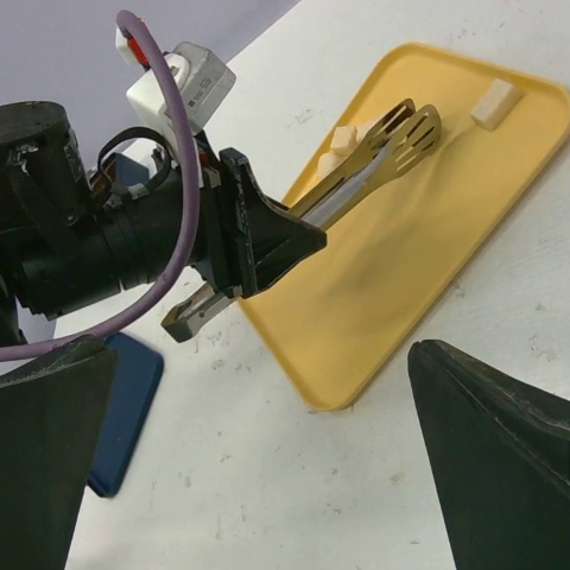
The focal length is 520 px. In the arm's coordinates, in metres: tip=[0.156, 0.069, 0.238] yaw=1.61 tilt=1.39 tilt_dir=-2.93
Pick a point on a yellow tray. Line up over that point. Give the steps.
Yellow tray: at (337, 315)
Spot straight below the gripper: (546, 439)
Offset right in the picture: about -0.148 m
Offset up in the picture: about 0.123 m
Picture right, in the arm's axes = (cos(yaw), sin(yaw)) = (cos(1.61), sin(1.61)) = (-0.039, 0.999)
Picture up, in the arm's axes = (-sin(yaw), cos(yaw)) = (-0.999, -0.039)
Move = offset right * picture right + offset up * picture up = -0.148 * (-0.039, 0.999) + 0.123 * (-0.999, -0.039) = (-0.117, -0.153) m
Goal = tip + move = (0.156, 0.069) + (-0.117, -0.153) = (0.039, -0.084) m
Distance to move = sqrt((-0.117)^2 + (-0.153)^2) = 0.193 m
Lined up before the move (within 0.02 m)? 0.193 >= 0.02, so no
